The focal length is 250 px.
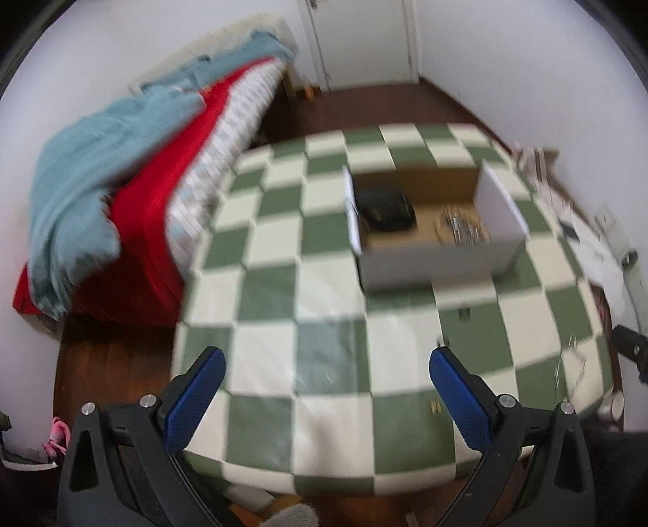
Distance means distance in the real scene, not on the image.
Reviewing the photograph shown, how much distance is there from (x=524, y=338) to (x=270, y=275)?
1.012 ft

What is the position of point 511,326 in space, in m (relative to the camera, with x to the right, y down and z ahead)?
(0.200, 0.056, 0.209)

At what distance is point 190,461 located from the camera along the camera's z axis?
19.0 centimetres

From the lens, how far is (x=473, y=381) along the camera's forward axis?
0.075 metres

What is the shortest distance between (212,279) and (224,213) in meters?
0.132

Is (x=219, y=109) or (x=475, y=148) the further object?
(x=219, y=109)

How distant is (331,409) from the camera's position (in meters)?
0.209

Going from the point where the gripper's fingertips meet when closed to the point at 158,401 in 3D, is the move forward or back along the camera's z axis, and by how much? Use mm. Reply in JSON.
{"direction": "back", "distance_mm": 69}

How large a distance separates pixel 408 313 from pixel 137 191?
60.1 cm

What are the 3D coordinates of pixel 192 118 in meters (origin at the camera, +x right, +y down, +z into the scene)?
(-0.455, -0.531, 0.631)

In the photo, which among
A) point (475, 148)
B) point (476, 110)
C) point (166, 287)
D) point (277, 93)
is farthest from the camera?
point (277, 93)

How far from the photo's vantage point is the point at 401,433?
185 millimetres

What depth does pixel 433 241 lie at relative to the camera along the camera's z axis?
282 millimetres

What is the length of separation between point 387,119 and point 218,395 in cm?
165.7

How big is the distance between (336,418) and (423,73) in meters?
2.567

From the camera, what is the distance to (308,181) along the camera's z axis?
385 mm

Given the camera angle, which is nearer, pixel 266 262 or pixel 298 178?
pixel 266 262

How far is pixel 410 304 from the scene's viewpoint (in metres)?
0.248

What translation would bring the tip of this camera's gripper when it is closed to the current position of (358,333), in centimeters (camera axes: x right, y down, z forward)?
(3.3, 2.4, 11.3)

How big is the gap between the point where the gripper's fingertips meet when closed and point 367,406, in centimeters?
12.0

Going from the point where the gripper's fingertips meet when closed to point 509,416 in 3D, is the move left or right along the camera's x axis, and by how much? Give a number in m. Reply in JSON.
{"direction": "right", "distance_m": 0.058}

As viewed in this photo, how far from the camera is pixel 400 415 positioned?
0.635ft

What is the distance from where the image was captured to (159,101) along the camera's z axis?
0.559 m

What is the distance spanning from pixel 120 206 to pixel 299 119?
1516 millimetres

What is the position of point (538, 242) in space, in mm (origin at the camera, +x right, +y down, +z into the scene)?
(296, -45, 249)

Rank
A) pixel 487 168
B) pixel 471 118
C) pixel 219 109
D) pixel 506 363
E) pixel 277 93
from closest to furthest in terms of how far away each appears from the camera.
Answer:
pixel 506 363
pixel 487 168
pixel 219 109
pixel 471 118
pixel 277 93

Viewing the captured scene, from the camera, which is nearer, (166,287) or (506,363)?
(506,363)
